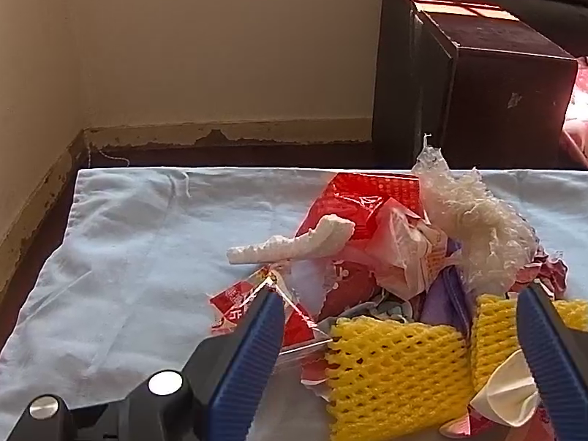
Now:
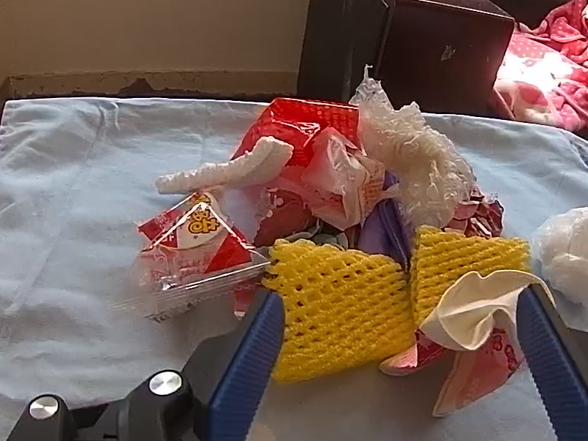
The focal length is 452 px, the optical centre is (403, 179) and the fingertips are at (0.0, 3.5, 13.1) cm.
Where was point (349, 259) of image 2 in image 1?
[410, 332]
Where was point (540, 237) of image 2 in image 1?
out of view
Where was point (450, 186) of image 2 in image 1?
[510, 254]
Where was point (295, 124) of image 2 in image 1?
[357, 199]
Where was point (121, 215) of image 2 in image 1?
[196, 284]
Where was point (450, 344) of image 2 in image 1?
[494, 418]
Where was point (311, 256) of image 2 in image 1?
[372, 333]
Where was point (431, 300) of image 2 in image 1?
[490, 367]
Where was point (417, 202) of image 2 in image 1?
[478, 271]
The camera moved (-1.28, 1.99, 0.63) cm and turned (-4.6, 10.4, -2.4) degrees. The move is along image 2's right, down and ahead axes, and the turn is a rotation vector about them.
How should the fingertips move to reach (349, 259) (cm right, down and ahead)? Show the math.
Same point in image 1: (410, 332)
Lens distortion: too large to triangulate
Depth ≈ 21.2 cm
Right of the camera = (x - centre x) * depth / focal length = (349 - 403) * 21.2 / 452 = -2.5 cm
Down from the camera = (y - centre y) * depth / focal length = (259 - 179) * 21.2 / 452 = 3.8 cm
Offset = (right, down, depth) - fingertips = (-2.5, 3.8, 21.2) - (0.0, 3.5, 13.1) = (-2.5, 0.3, 8.1) cm
Is that point where the fingertips would close? no
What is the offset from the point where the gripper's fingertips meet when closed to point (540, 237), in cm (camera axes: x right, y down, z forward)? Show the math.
Same point in image 1: out of view, so can't triangulate
Depth ≈ 29.7 cm
Right of the camera ≈ 9.3 cm
Down from the camera ≈ 3.9 cm
Offset = (right, down, depth) - fingertips = (9.3, 3.9, 29.7) - (0.0, 3.5, 13.1) = (9.3, 0.4, 16.6) cm
Is that point where the fingertips would close? no
